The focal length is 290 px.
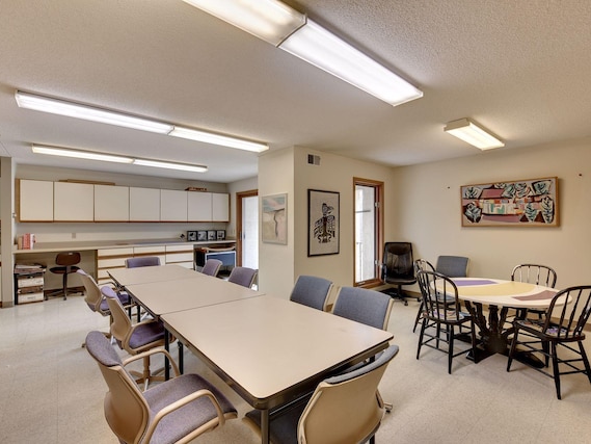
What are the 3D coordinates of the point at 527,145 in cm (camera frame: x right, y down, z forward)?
(317, -105, 400)

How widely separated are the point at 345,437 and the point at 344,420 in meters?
0.10

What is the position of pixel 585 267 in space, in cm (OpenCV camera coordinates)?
(364, 57, 368)

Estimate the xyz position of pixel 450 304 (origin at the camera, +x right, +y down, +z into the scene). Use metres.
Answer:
(1.84, 0.98, 3.47)

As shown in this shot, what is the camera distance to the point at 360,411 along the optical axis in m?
1.21

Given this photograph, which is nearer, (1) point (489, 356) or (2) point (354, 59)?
(2) point (354, 59)

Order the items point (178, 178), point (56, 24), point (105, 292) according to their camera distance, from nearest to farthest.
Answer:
point (56, 24) → point (105, 292) → point (178, 178)

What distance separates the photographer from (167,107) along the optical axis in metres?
2.64

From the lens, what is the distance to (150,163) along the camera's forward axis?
16.0 ft

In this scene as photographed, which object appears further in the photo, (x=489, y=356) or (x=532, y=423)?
(x=489, y=356)

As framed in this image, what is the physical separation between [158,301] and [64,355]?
59.3 inches

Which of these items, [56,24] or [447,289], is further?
[447,289]

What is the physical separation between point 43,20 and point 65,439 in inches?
96.4

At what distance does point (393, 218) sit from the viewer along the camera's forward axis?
5639 millimetres

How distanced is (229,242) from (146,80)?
16.9 feet

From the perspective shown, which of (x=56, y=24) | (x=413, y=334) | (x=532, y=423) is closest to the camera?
(x=56, y=24)

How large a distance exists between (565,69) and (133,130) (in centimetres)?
392

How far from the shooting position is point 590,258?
11.9 feet

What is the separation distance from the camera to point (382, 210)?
5.44 m

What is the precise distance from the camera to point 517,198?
415cm

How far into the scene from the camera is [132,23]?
1.53 m

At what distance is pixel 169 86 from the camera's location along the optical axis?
2.25m

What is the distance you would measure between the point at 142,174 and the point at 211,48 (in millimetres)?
5240
